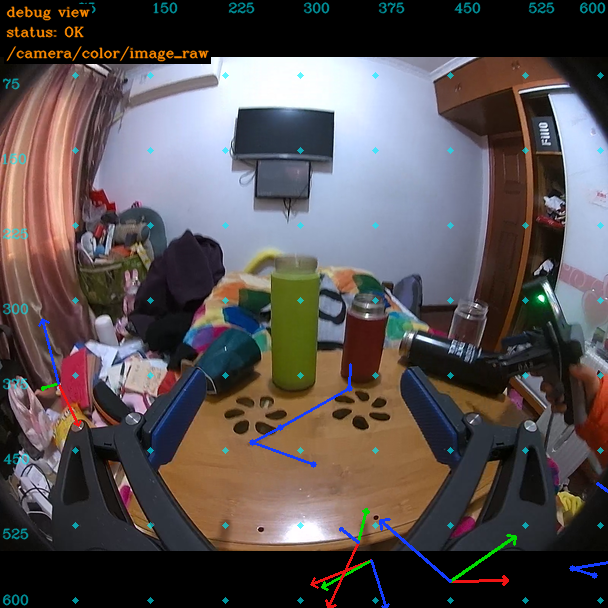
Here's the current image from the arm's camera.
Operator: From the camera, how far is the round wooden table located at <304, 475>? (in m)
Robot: 0.181 meters.
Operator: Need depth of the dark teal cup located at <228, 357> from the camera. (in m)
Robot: 0.293 meters.
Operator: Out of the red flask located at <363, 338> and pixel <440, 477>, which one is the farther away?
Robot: The red flask located at <363, 338>.
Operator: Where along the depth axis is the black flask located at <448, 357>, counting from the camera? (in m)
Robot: 0.311 meters.
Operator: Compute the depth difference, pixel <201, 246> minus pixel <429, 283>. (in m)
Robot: -1.068 meters.
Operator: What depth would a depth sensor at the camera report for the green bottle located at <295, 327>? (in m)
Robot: 0.286 meters.
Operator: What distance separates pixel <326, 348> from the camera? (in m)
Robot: 0.518 meters.
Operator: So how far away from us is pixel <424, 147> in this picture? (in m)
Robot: 1.547 meters.
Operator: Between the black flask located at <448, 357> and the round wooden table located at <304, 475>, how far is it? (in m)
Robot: 0.275 meters.
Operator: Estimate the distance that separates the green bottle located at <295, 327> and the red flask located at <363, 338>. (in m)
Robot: 0.096 meters.
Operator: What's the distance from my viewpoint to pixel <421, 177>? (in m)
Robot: 1.659 meters.
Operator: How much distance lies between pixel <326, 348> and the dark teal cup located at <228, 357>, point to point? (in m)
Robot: 0.273 meters.
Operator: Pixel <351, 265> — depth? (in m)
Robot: 1.898 meters.
